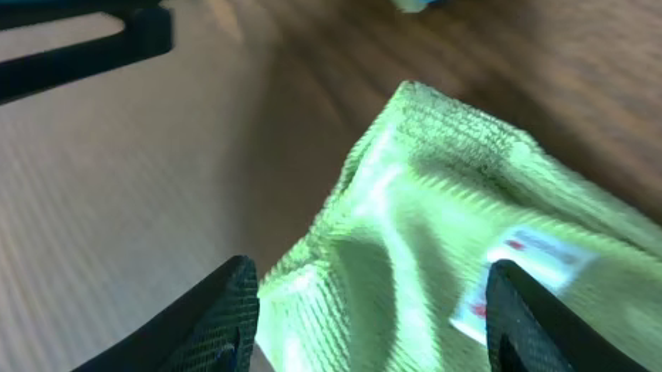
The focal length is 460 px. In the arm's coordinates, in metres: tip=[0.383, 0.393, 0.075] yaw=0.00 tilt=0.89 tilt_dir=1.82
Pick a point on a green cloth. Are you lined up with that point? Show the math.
Green cloth: at (451, 179)
Going straight down, the gripper lands at: (412, 305)
Offset right in the image ≈ 0.014 m
Offset up in the image ≈ 0.034 m
Image right, in the arm's axes = (cos(yaw), sin(yaw)) = (cos(0.00), sin(0.00)) = (1.000, 0.000)
Image up, in the arm's axes = (-sin(yaw), cos(yaw)) = (0.000, 1.000)
Move = offset right × image right + offset up × image up = 0.014 × (1.000, 0.000) + 0.034 × (0.000, 1.000) = (0.014, 0.034) m
Goal = tip + move = (0.383, 0.393) + (0.014, 0.034) = (0.397, 0.427) m
Distance to move = √(0.014² + 0.034²) = 0.037 m
Lined up (within 0.02 m)? 0.037 ≥ 0.02, so no
